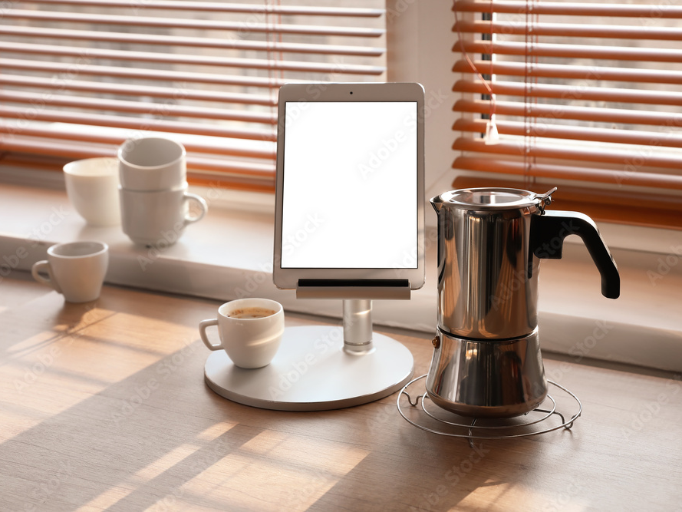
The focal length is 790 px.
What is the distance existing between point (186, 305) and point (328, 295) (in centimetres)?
40

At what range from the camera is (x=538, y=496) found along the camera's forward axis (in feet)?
2.64

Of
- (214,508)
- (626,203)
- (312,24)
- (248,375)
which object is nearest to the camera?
(214,508)

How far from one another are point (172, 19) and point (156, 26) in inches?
1.4

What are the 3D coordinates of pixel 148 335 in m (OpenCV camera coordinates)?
(-0.30, 0.12, 1.22)

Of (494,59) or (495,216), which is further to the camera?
(494,59)

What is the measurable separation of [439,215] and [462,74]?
0.60 metres

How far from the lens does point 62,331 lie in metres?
1.24

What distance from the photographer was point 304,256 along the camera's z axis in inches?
41.5

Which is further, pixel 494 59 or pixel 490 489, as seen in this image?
pixel 494 59

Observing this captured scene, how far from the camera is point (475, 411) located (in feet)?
3.01

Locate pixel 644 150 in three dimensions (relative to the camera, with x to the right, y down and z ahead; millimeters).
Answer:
(519, -181, 1347)

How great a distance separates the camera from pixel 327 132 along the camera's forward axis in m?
1.08

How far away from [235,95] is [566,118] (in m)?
0.70

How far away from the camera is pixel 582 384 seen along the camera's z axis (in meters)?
1.05

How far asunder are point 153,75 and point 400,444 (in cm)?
114

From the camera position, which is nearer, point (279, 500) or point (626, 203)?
point (279, 500)

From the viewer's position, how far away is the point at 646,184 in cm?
132

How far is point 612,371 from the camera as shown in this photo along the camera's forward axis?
1081 mm

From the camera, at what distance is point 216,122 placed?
1785 millimetres

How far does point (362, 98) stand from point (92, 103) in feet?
3.18

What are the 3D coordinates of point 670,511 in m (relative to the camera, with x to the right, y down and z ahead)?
(0.32, 0.25, 0.77)

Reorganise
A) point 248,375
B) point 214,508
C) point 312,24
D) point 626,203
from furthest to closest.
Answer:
point 312,24
point 626,203
point 248,375
point 214,508
